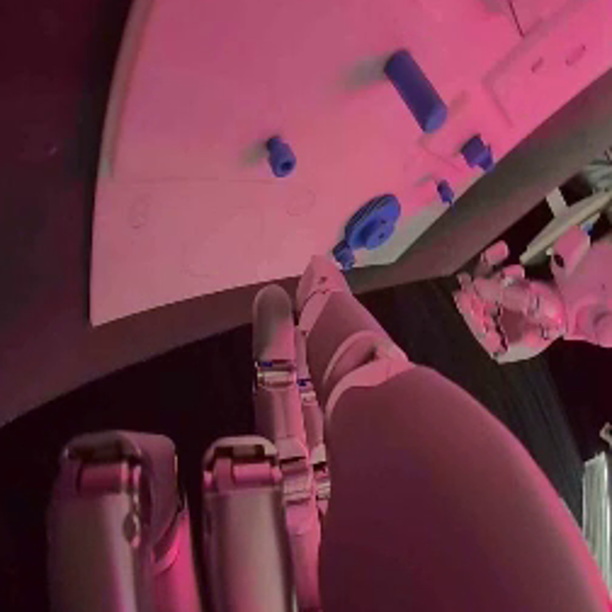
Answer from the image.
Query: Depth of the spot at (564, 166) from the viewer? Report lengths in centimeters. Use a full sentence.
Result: The distance between the lens and the spot at (564, 166) is 49.2 cm.
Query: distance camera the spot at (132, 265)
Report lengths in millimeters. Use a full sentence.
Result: The camera is separated from the spot at (132, 265) by 205 mm.
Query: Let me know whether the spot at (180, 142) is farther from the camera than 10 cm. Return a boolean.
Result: true
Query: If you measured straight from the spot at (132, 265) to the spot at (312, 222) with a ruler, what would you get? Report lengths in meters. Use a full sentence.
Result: The direct distance between the spot at (132, 265) and the spot at (312, 222) works out to 0.147 m.
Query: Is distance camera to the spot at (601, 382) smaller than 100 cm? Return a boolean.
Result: false
